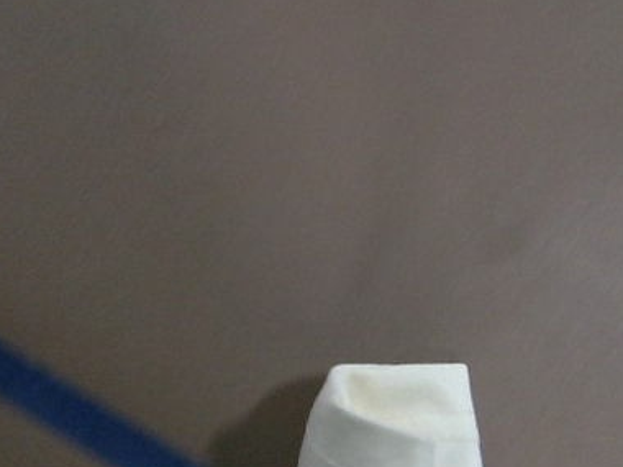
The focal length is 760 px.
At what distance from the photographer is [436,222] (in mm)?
190

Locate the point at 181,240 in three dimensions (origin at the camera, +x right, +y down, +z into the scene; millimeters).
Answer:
(-31, 2, 181)

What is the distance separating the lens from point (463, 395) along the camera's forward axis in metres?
0.174

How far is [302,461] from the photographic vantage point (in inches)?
6.56

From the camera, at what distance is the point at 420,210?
189 mm

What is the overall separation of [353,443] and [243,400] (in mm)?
29

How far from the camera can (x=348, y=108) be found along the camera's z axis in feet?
0.624

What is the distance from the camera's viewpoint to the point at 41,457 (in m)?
0.169

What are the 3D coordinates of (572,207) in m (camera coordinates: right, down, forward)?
(0.067, -0.007, 0.197)

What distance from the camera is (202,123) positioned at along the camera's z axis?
0.613ft

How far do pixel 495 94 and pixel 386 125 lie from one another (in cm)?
3.0

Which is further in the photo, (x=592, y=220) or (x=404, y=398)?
(x=592, y=220)

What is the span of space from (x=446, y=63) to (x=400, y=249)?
4.9cm

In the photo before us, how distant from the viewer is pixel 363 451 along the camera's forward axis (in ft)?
0.538

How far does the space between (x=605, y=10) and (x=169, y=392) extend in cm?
15.0

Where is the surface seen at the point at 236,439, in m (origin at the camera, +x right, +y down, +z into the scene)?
(-0.017, 0.048, 0.175)

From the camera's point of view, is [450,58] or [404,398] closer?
[404,398]

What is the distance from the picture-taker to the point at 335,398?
166 mm

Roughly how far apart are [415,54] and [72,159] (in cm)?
8.8

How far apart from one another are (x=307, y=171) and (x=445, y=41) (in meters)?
0.050
